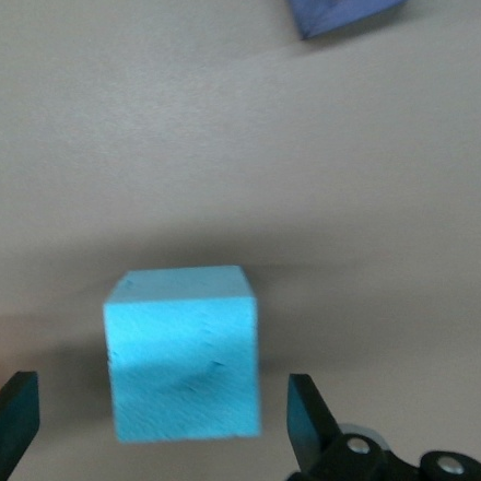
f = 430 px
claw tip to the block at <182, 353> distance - 1.3 centimetres
